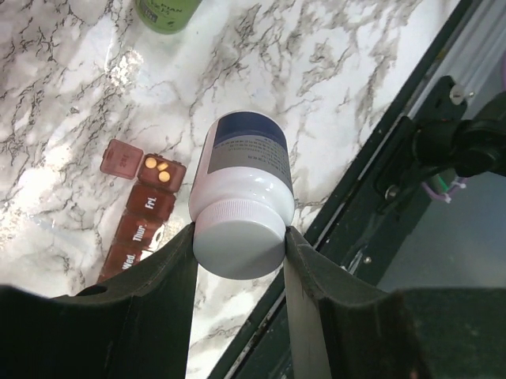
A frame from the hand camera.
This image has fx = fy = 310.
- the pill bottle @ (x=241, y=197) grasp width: 0.047m.
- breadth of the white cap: 0.036m.
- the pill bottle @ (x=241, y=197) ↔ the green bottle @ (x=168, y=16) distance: 0.190m.
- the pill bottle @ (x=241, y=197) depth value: 0.128m.
